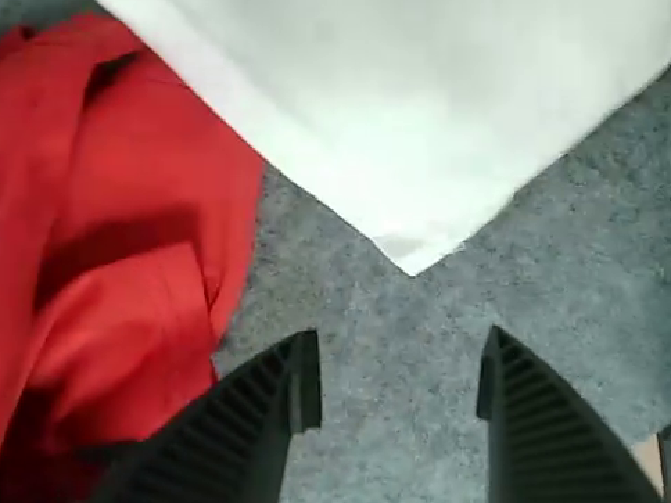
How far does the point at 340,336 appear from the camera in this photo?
229 millimetres

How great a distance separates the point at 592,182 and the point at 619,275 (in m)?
0.035

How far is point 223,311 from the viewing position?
0.216 meters

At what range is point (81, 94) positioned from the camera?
0.576ft

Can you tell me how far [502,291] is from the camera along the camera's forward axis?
0.711 ft

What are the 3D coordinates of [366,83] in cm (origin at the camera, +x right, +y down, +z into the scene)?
(1.0, -5.1, 19.1)

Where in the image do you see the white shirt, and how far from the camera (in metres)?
[470, 76], 0.189 metres

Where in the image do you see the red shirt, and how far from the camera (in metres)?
[83, 258], 0.199 metres

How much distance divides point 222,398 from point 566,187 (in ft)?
0.460

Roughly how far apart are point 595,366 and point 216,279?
0.450 ft

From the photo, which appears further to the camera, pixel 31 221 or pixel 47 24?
pixel 47 24

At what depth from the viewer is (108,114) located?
18.8 centimetres

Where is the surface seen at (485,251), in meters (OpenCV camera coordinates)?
(0.051, 0.000, 0.212)

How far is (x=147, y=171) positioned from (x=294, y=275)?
61 mm

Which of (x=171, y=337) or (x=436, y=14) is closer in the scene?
(x=436, y=14)

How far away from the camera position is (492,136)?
196 millimetres

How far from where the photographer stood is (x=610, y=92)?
18.9 cm

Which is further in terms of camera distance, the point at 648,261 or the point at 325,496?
the point at 325,496

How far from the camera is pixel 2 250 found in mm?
158
